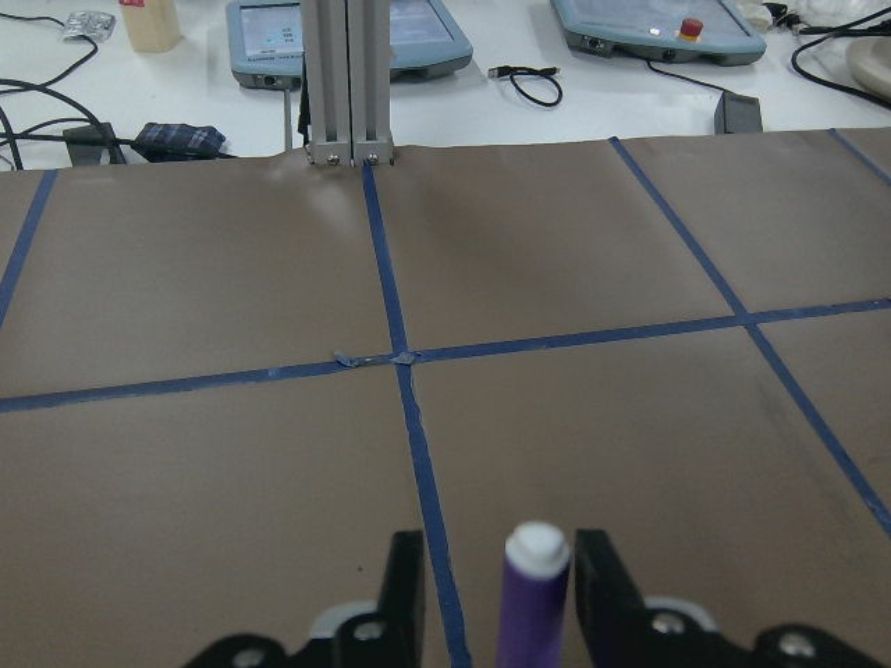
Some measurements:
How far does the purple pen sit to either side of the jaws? Right by 9 mm.
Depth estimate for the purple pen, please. 158 mm.
